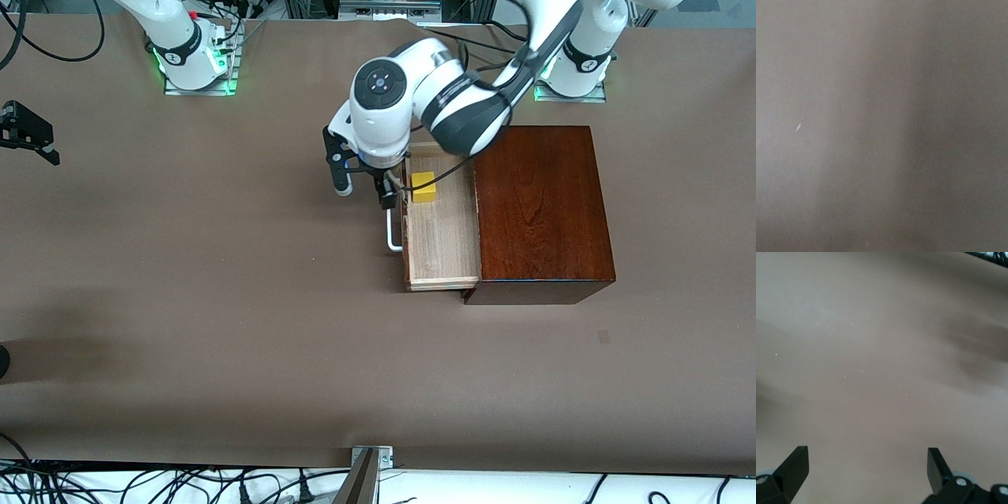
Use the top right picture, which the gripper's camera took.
A straight line from the surface at 914,241 to the surface at 964,2 would be 191 millimetres long.
A straight line from the surface at 977,159 to the surface at 955,71 would be 72 millimetres long.
A straight line from the surface at 895,115 to the surface at 925,140 would be 31 millimetres long.
The surface at 925,140 has a depth from the camera of 354 millimetres.
The camera is separated from the surface at 903,7 by 353 millimetres.
The surface at 977,159 sits 360 millimetres from the camera.
